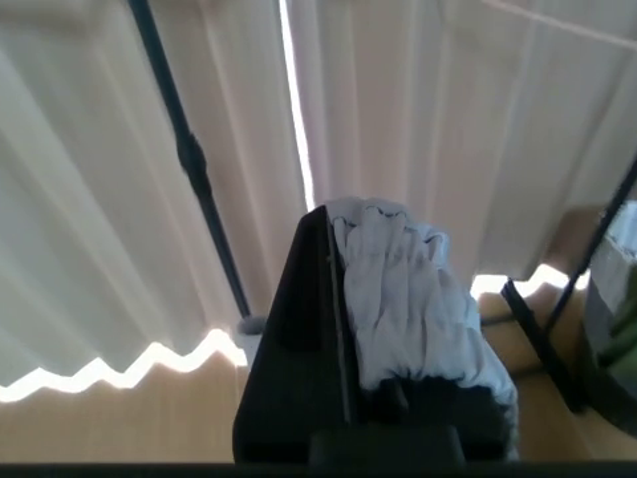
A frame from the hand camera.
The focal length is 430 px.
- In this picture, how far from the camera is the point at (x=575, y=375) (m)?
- 1.120 m
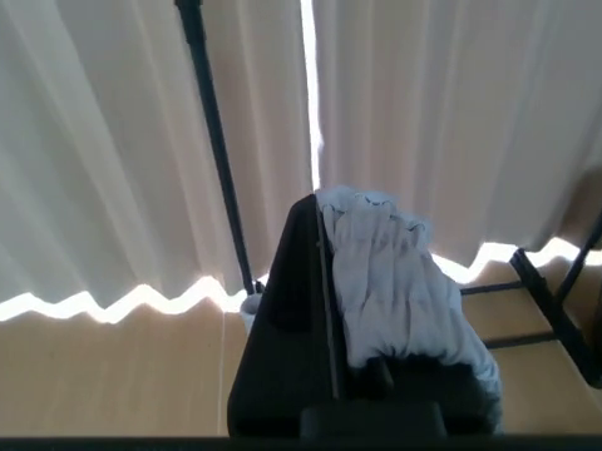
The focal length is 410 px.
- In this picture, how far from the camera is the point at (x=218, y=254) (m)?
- 1.042 m
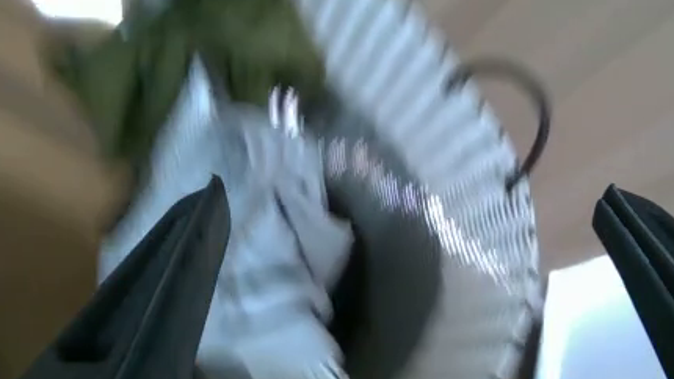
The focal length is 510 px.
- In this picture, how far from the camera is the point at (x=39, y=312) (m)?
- 0.671 m
